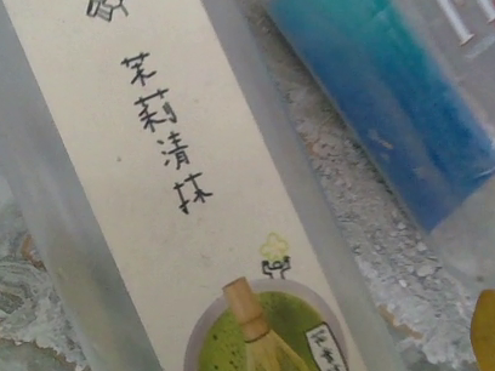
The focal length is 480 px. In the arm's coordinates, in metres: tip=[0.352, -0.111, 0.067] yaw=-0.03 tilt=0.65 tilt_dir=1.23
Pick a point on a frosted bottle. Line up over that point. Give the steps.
Frosted bottle: pixel (158, 189)
Spot straight below the gripper: (231, 320)
Gap right in the picture ~ -0.016 m
Gap up in the picture ~ 0.025 m
Picture right, in the arm's axes = (cos(yaw), sin(yaw)) = (cos(-0.03), sin(-0.03)) = (1.000, -0.030)
Picture up, in the arm's axes = (-sin(yaw), cos(yaw)) = (0.030, 1.000)
Move = gap right * picture right + gap up * picture up = -0.016 * (1.000, -0.030) + 0.025 * (0.030, 1.000) = (-0.015, 0.025) m
New position = tip + move = (0.352, -0.111) + (-0.015, 0.025) = (0.337, -0.086) m
Distance to move = sqrt((-0.015)**2 + 0.025**2) = 0.029 m
Lined up to begin with (within 0.02 m)? 0.029 >= 0.02, so no
